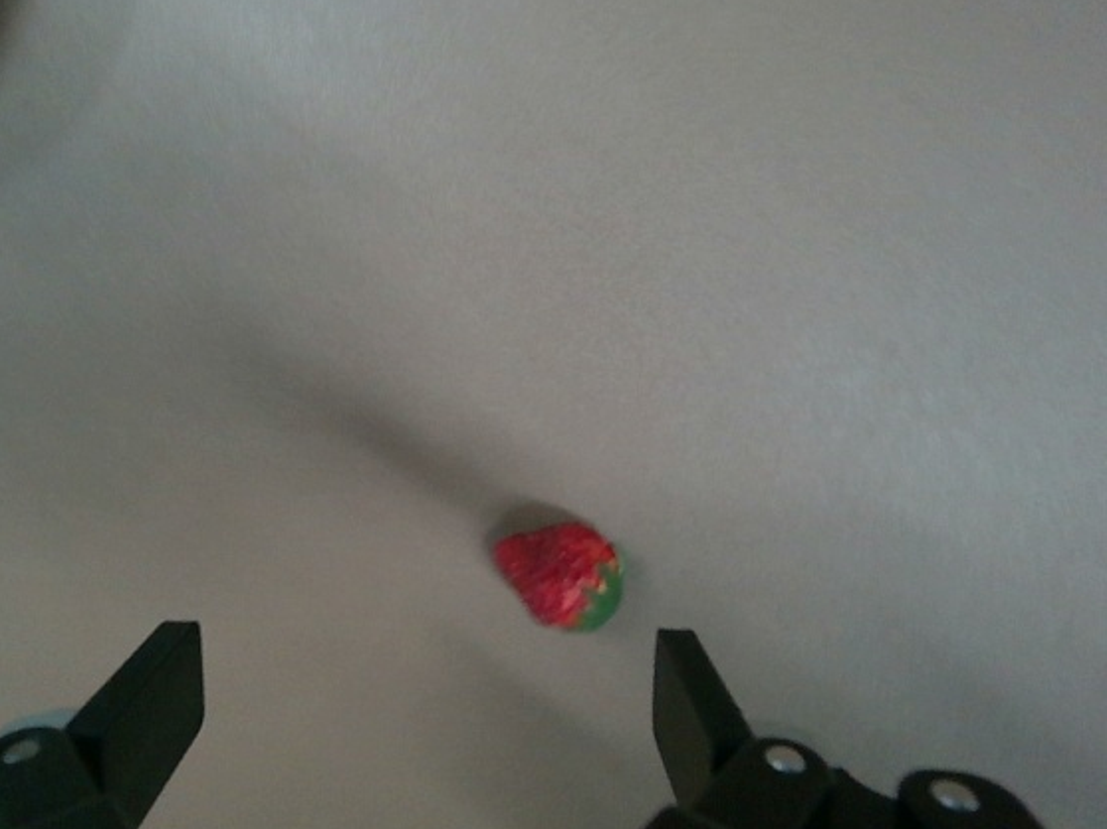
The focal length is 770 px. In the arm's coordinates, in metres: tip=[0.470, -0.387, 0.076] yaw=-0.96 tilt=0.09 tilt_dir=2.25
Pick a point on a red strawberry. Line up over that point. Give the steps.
Red strawberry: pixel (562, 570)
Where the gripper would land: (468, 555)
Offset right in the picture ~ 0.029 m
Offset up in the picture ~ 0.000 m
Picture right, in the arm's axes = (cos(yaw), sin(yaw)) = (cos(-0.96), sin(-0.96)) = (0.574, -0.819)
Picture up, in the arm's axes = (-sin(yaw), cos(yaw)) = (0.819, 0.574)
Move = offset right * picture right + offset up * picture up = 0.029 * (0.574, -0.819) + 0.000 * (0.819, 0.574) = (0.017, -0.024) m
Goal = tip + move = (0.470, -0.387) + (0.017, -0.024) = (0.487, -0.411) m
Length of the move = sqrt(0.017**2 + (-0.024)**2) = 0.029 m
Lined up already (within 0.02 m)? 0.029 >= 0.02, so no
